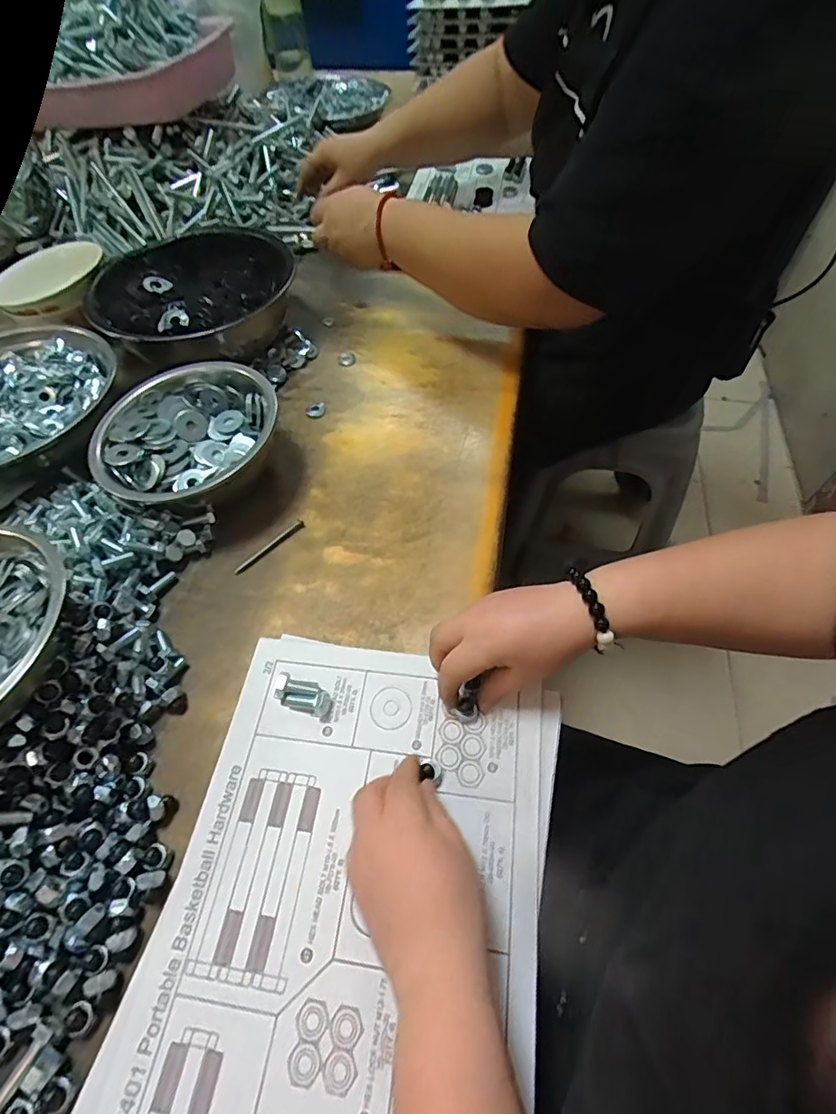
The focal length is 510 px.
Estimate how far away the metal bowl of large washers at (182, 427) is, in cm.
49.9
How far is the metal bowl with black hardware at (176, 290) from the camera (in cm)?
62.5
